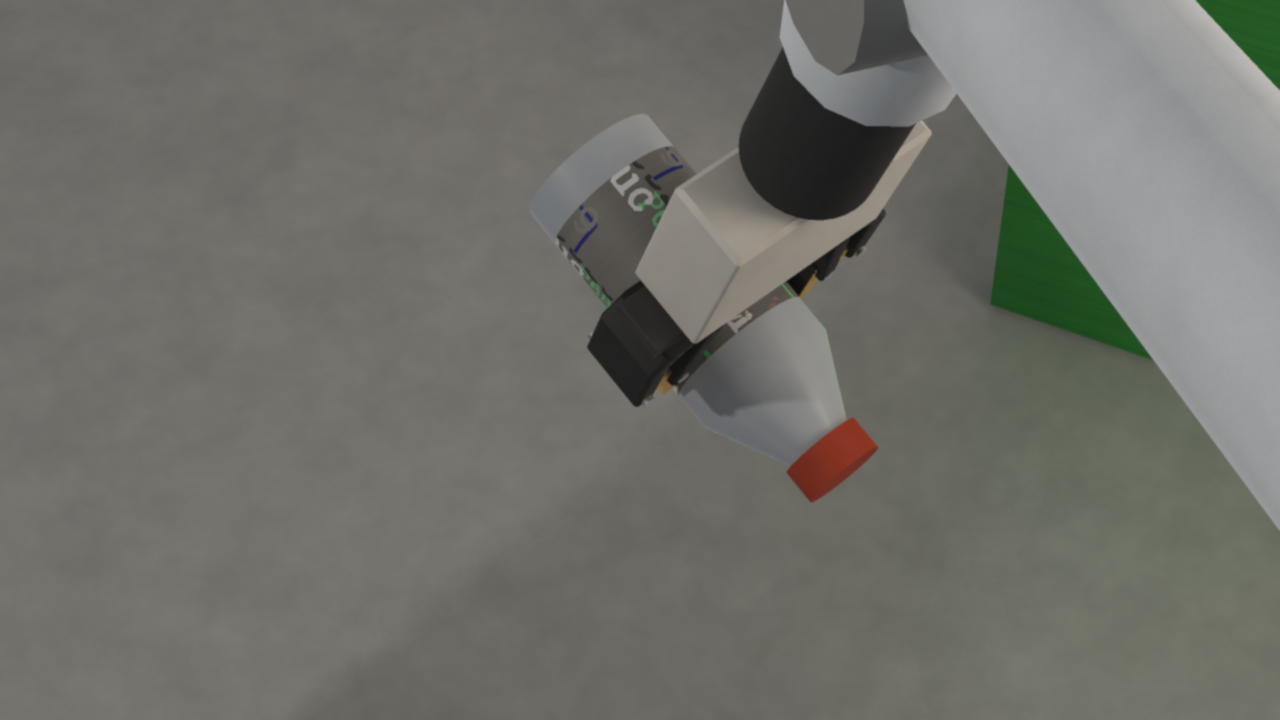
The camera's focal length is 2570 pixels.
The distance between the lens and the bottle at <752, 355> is 0.9 m.
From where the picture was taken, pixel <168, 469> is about 2.2 m away.
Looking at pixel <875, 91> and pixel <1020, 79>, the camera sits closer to pixel <1020, 79>.
